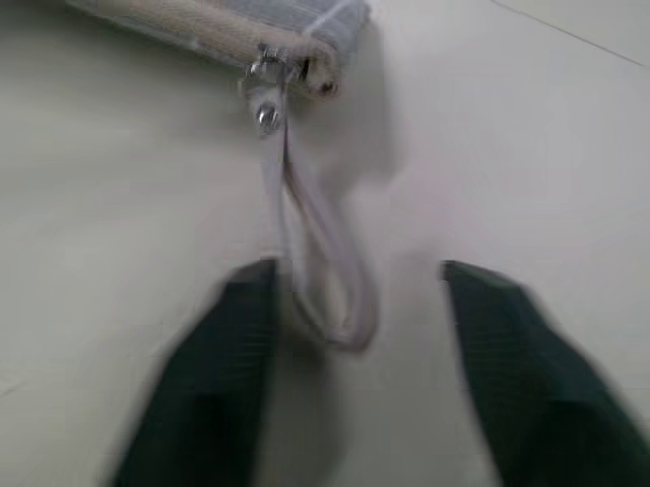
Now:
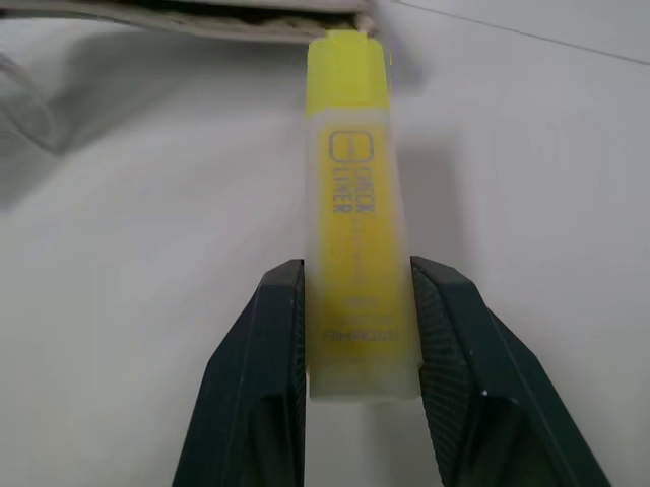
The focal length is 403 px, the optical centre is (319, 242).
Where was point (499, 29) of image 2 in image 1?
[525, 16]
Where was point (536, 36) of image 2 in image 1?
[560, 30]
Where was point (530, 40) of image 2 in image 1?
[555, 32]
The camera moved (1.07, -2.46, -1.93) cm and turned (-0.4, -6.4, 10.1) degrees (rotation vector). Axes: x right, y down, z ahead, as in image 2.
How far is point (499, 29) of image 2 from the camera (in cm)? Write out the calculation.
Match in image 1: (525, 16)
Lens distortion: small
Corrected for the turn = (525, 16) rotated by (0.4, 6.4, -10.1) degrees = (539, -41)
Parallax in y = -41 - 29 = -70 px
Pixels from centre = -41 - 242 = -283 px
Depth = (focal length * move down - pixels from centre * move ahead) / parallax = (403 * (-2.46) - (-283) * (-1.93)) / (-70) = (-991.38 - 546.19) / (-70) = -1537.57 / (-70) = 22.0 cm
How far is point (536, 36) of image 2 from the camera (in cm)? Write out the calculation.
Match in image 1: (560, 30)
Lens distortion: small
Corrected for the turn = (560, 30) rotated by (0.4, 6.4, -10.1) degrees = (581, -35)
Parallax in y = -35 - 36 = -71 px
Pixels from centre = -35 - 242 = -277 px
Depth = (focal length * move down - pixels from centre * move ahead) / parallax = (403 * (-2.46) - (-277) * (-1.93)) / (-71) = (-991.38 - 534.61) / (-71) = -1525.99 / (-71) = 21.5 cm
